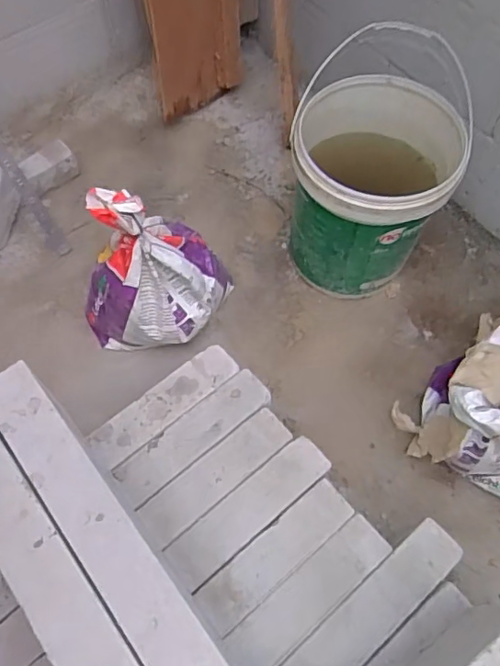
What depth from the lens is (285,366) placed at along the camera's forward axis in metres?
1.165

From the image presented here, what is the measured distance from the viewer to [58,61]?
4.518ft

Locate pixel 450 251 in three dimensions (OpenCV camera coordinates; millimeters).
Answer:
(467, -190, 1296)

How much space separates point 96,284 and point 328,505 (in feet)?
2.006

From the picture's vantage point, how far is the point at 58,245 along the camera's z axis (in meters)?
1.285

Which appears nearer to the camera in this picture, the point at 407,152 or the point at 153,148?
the point at 407,152

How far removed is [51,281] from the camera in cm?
123.4

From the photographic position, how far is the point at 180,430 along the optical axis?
35.55 inches

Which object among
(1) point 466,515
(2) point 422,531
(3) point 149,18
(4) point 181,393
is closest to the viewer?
(2) point 422,531

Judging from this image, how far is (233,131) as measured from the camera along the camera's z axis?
4.684ft

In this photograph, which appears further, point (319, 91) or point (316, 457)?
point (319, 91)

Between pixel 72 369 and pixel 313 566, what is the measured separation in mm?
640

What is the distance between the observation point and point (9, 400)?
72.1 centimetres

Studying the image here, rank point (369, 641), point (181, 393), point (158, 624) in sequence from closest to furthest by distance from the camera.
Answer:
point (158, 624), point (369, 641), point (181, 393)

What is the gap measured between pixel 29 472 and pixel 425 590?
577mm

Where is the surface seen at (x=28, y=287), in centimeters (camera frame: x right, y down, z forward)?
(-51.0, -10.3, 123.5)

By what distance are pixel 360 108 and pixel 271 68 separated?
0.541 metres

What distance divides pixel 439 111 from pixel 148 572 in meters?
0.963

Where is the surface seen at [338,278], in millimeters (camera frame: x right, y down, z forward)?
(186, -114, 1163)

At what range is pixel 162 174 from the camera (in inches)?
55.23

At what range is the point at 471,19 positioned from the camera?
1.007 metres

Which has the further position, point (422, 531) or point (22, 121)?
point (22, 121)

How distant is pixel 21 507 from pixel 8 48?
1131 mm
